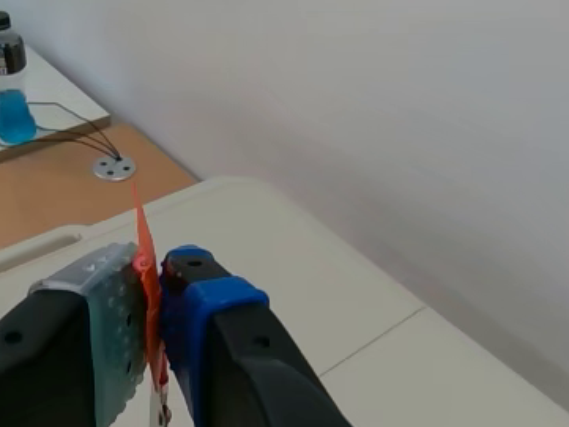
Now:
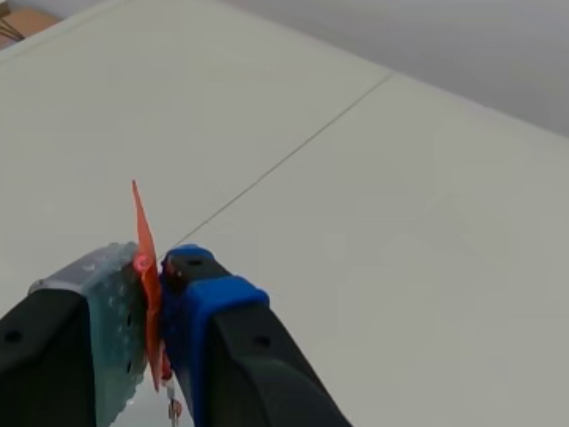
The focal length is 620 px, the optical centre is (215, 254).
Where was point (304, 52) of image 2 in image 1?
[355, 269]
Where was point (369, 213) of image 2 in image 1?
out of view
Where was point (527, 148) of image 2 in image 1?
[521, 404]
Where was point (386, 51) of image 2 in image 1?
[428, 257]
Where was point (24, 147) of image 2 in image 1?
hidden
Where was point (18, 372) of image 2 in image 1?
on the gripper
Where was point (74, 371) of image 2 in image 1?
on the gripper
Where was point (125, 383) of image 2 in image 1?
on the gripper
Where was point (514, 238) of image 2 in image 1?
out of view
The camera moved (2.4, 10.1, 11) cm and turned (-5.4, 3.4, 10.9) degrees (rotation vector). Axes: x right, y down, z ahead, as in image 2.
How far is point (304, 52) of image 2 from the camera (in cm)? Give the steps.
Same point in image 1: (355, 269)
Lens distortion: small
Without the rotation = (355, 269) rotated by (5.4, -3.4, -10.9) degrees = (312, 188)
Disparity in y = 188 - 52 = 136 px
Pixels from centre = 188 - 254 = -66 px
Depth = (focal length · move down - pixels from centre · move ahead) / disparity = (620 · 10.1 - (-66) · 11) / 136 = (6262 - (-726)) / 136 = 6988 / 136 = 51.4 cm
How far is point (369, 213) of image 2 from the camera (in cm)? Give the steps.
Same point in image 1: out of view, so can't triangulate
Depth by eye ≈ 38.6 cm
